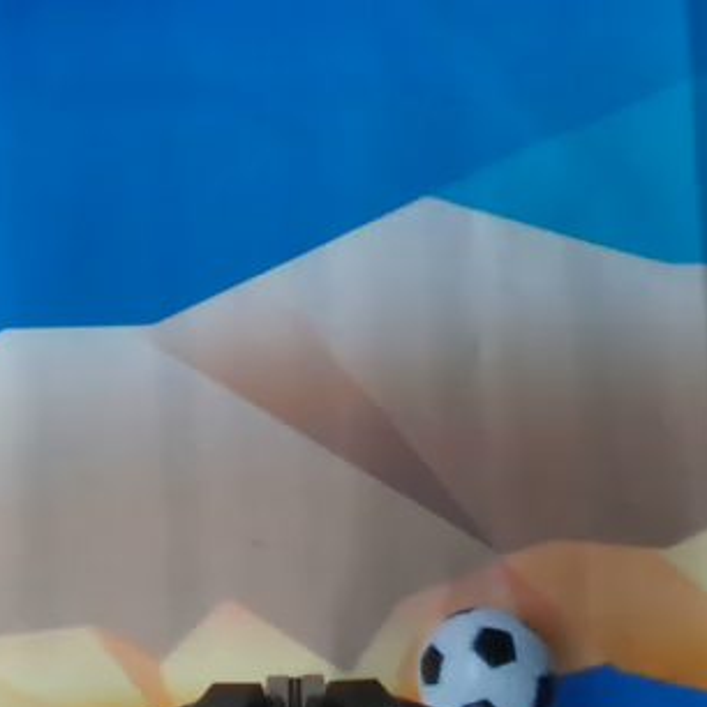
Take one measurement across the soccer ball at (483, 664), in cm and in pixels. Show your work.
True span ~ 3.3 cm
Opposite edges: (426, 645), (553, 688)
Span in pixels = sqrt((553 - 426)**2 + (688 - 645)**2) = 134 px
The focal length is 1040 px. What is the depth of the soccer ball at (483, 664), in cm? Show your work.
Distance from the camera = focal length * true span / span in pixels = 1040 * 3.3 / 134 = 25.6 cm
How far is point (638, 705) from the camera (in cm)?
29.2
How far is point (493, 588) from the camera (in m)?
0.295
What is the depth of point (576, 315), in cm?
30.3
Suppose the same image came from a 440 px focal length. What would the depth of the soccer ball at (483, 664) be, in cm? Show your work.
Distance from the camera = focal length * true span / span in pixels = 440 * 3.3 / 134 = 10.8 cm
